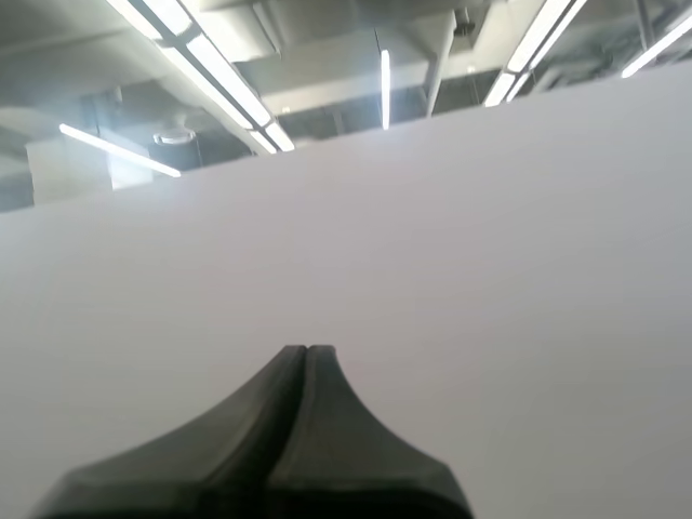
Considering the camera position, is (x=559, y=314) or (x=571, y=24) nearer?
(x=559, y=314)

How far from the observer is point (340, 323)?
1.161 feet

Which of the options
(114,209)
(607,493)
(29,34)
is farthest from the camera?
(29,34)

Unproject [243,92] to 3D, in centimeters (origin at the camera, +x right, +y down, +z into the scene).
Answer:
(-67.1, -101.4, 255.8)

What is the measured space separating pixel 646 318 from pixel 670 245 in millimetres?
61

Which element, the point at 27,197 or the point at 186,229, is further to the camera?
the point at 27,197

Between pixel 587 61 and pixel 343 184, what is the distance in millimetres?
4166

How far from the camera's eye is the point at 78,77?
241.2cm

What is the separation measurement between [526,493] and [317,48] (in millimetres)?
3076

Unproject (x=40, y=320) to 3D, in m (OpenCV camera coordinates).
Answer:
(-0.281, 0.056, 0.373)

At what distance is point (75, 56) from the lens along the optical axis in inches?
86.76

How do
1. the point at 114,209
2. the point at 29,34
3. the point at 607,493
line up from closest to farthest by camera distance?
the point at 607,493 < the point at 114,209 < the point at 29,34

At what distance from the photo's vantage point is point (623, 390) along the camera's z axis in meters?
0.335

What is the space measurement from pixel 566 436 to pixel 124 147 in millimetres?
3666

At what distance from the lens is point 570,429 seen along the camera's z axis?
0.334 m

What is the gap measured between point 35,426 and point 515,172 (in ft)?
1.547

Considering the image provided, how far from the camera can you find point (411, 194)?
0.353m

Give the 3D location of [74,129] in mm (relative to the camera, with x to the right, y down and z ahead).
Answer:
(-1945, -899, 2894)

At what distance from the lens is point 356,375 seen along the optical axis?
0.352 m

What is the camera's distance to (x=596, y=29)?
336.3 centimetres

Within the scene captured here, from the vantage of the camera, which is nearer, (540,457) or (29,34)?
(540,457)

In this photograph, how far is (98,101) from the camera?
3035 millimetres

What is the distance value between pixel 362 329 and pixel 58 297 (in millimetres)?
273
